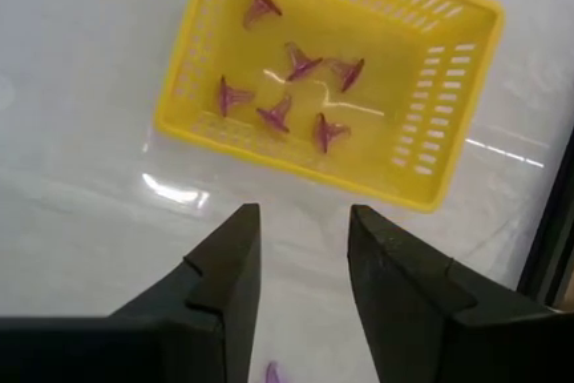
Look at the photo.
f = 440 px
To center the gripper on the yellow tray @ <314, 65>, go left or right?

right

By how much should the gripper move forward to bring its tips level with the yellow tray @ <314, 65>? In m, please.

0.170

In the wrist-mounted camera's picture, how far above or below the tool's aim does the yellow tray @ <314, 65> appear? In m, please. Positive means down.

-0.014

